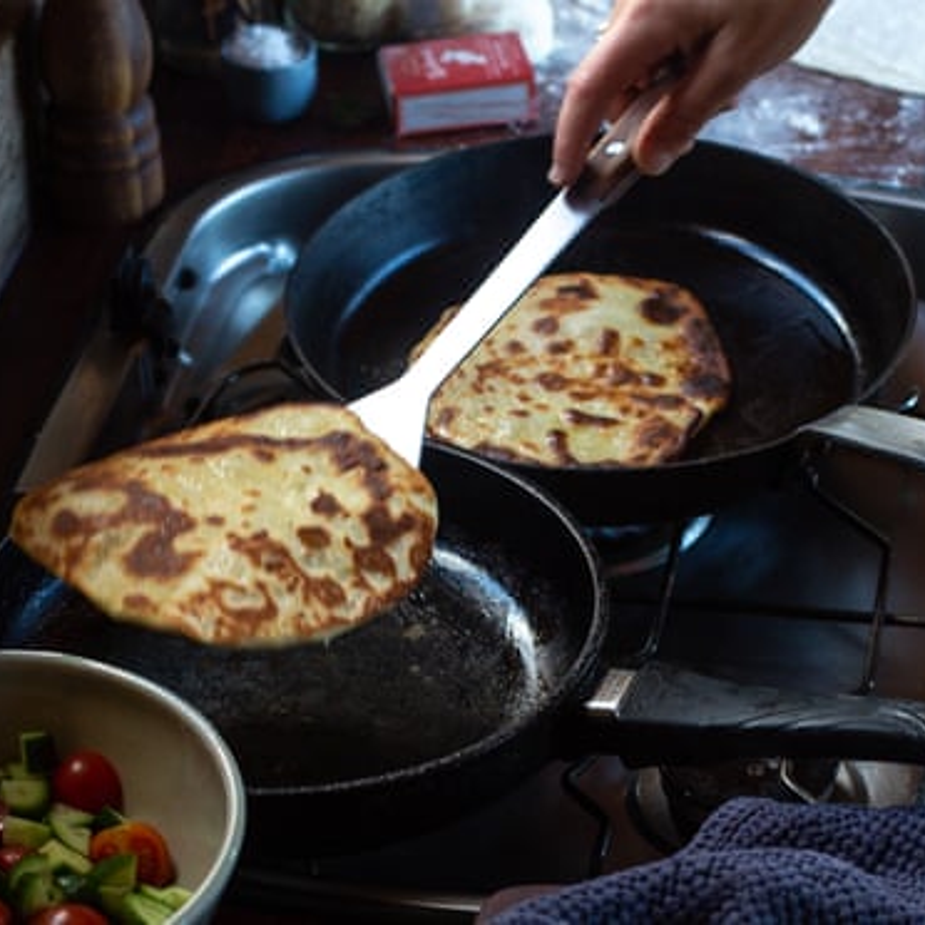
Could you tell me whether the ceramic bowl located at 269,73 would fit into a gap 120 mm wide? yes
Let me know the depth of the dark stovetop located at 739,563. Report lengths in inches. 48.4 in
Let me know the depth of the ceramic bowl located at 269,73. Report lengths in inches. 57.5 in
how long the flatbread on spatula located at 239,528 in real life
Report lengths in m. 0.166 m
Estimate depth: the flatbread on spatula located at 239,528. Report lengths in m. 1.096 m
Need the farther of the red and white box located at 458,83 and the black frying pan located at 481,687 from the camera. the red and white box
